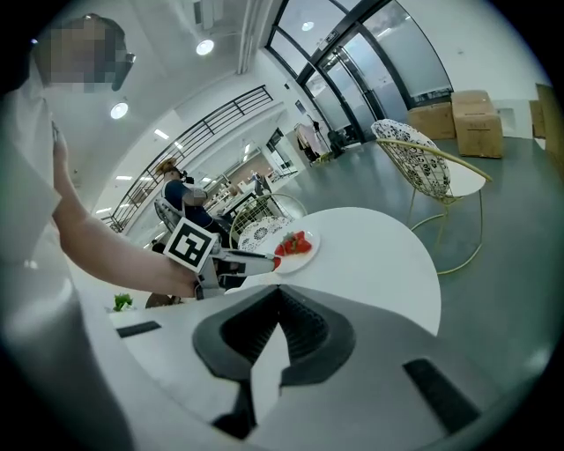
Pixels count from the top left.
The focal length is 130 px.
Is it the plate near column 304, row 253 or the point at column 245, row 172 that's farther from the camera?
The point at column 245, row 172 is the more distant one.
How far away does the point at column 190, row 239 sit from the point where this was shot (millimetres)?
About 180 mm from the camera.
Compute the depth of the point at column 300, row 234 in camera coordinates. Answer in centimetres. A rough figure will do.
33 cm from the camera.
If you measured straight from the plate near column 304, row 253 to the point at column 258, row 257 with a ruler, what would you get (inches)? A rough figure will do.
Estimated: 4 in.
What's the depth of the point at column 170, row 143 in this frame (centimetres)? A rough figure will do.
348 cm from the camera.
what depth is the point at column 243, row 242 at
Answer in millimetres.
Estimated at 875 mm.
